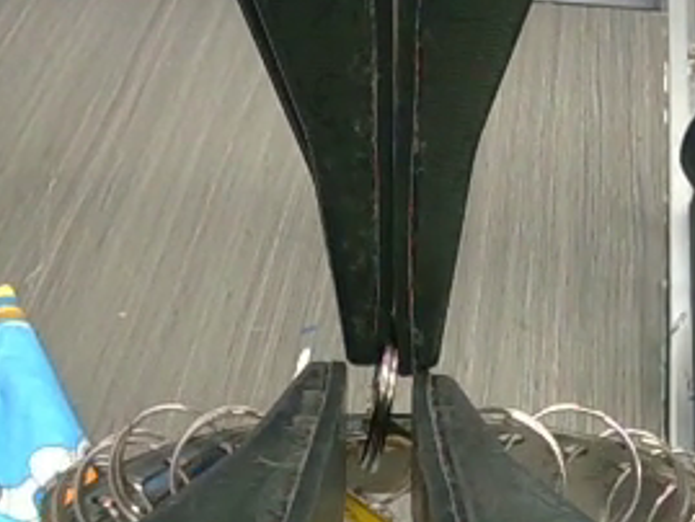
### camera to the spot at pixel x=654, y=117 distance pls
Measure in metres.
About 0.527 metres.

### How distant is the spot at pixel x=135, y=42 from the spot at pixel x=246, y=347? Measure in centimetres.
About 23.7 centimetres.

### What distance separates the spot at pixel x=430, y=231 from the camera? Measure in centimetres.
About 13.1 centimetres.

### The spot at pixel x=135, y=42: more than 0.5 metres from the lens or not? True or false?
True.

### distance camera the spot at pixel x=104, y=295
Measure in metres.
About 0.474 metres.

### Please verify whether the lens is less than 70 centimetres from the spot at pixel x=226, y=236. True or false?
True.

